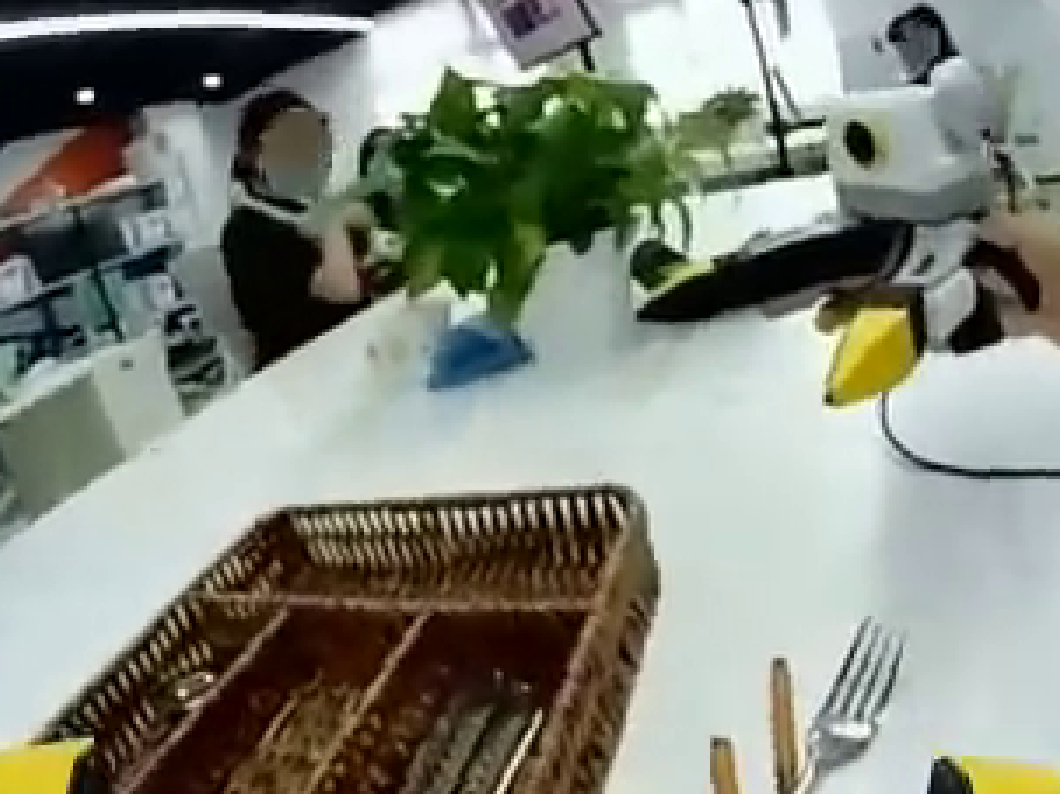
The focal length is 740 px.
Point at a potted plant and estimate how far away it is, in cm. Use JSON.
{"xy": [523, 187], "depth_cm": 66.1}
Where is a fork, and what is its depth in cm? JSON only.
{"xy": [841, 736], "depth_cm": 23.6}
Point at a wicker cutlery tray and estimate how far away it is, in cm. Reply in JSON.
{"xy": [341, 624], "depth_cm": 34.3}
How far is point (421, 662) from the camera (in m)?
0.306
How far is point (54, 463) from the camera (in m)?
2.537
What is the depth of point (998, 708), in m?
0.221
